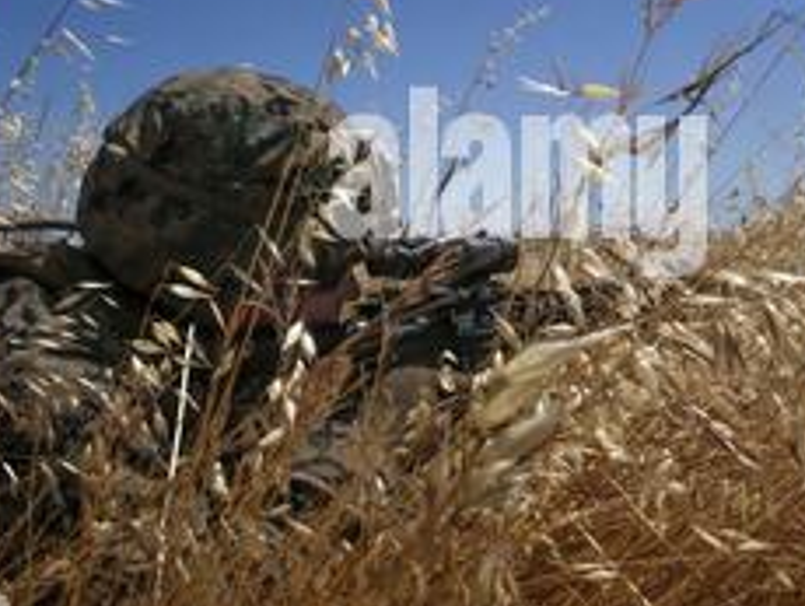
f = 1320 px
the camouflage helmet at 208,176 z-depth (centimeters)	125
